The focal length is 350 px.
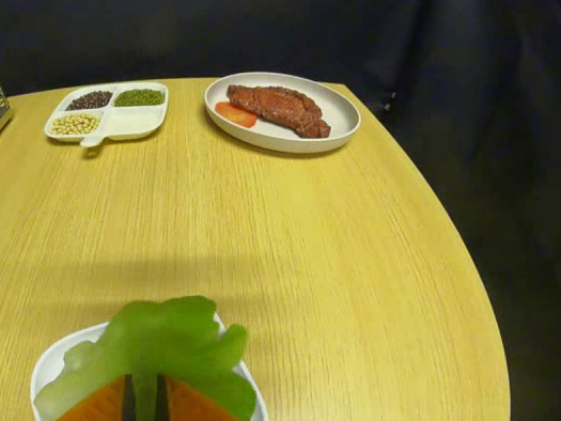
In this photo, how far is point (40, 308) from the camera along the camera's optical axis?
0.22 m

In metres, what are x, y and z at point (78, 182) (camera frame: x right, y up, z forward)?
(-0.213, 0.039, 0.330)

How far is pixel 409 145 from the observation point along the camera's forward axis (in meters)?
0.81

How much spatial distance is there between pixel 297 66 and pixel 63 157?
504 millimetres

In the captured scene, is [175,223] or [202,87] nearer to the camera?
[175,223]

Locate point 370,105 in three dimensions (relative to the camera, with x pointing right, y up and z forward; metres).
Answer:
(0.232, 0.281, 0.792)

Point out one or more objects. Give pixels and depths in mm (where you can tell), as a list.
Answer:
- leafy greens [168, 345]
- white tray [55, 364]
- white plate [284, 113]: 435 mm
- wooden table [119, 217]: 304 mm

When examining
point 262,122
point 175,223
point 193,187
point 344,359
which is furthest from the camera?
point 262,122

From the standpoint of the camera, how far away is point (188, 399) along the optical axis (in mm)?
109

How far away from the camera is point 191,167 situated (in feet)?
1.21

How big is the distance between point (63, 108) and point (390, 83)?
696 mm

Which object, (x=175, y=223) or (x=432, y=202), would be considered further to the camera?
(x=432, y=202)

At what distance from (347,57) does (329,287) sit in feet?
1.97

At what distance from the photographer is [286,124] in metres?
0.44

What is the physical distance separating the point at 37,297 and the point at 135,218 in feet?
0.41

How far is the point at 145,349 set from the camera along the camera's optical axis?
0.14 metres

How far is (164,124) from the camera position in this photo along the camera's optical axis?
428 millimetres

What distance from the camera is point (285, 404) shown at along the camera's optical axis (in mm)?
210
